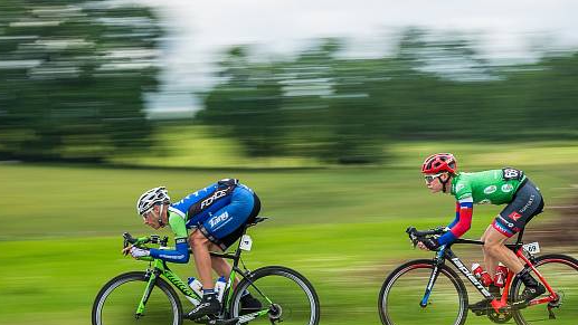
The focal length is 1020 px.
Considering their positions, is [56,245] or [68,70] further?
[68,70]

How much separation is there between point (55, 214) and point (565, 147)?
33024mm

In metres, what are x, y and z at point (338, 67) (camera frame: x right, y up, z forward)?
(2.85, 5.50, 58.88)

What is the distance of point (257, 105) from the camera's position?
183 feet

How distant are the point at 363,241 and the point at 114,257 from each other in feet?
15.3

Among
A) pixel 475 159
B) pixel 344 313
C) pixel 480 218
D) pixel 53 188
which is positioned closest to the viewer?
pixel 344 313

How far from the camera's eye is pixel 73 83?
56.4m

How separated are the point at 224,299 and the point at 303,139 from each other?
147 feet

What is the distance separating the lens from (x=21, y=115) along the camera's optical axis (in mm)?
54319

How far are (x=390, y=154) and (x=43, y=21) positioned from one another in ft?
70.3

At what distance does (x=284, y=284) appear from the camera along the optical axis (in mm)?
8814

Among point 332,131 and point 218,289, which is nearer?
point 218,289

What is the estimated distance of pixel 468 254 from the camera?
14754 millimetres

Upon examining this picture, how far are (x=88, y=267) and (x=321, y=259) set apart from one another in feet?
12.8

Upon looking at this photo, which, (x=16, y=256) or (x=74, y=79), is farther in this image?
(x=74, y=79)

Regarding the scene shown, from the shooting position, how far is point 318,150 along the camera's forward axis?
173 feet

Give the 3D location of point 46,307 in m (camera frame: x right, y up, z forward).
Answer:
(-3.15, -1.89, 13.22)

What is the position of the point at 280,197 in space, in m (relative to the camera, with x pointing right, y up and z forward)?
(-0.32, -1.25, 36.78)

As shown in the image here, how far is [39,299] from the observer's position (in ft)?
45.3

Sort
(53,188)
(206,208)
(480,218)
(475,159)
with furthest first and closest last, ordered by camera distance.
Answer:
1. (475,159)
2. (53,188)
3. (480,218)
4. (206,208)

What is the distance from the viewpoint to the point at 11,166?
48.9m

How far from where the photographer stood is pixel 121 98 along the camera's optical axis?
5550cm

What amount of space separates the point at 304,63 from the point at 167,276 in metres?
50.8
